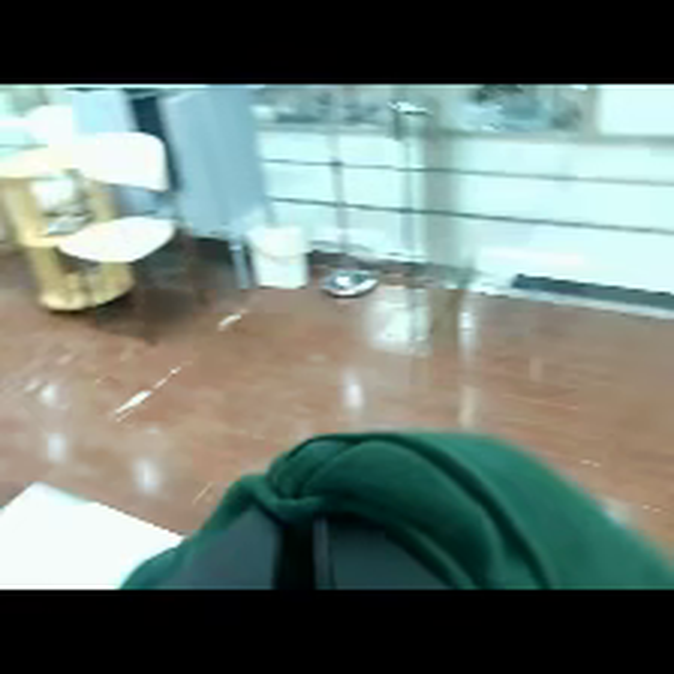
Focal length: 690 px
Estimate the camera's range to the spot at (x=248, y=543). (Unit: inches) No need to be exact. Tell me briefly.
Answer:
The spot at (x=248, y=543) sits 6 inches from the camera.
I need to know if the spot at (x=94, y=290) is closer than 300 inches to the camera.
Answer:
Yes.
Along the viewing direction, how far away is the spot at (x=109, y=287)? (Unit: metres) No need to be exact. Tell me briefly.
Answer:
The spot at (x=109, y=287) sits 3.89 metres from the camera.
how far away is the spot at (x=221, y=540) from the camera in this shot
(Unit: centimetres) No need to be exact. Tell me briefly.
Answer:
From the lens, the spot at (x=221, y=540) is about 15 centimetres away.
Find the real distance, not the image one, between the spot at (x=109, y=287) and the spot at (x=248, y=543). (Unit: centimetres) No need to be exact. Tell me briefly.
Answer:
Between the spot at (x=109, y=287) and the spot at (x=248, y=543), the distance is 391 centimetres.
